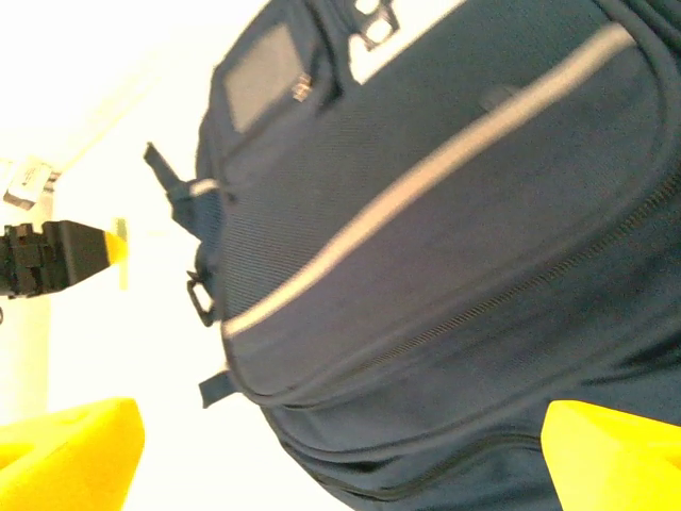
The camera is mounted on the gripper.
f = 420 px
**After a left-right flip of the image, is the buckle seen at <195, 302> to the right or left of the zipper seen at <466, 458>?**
right

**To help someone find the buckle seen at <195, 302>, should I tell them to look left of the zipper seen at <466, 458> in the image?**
yes

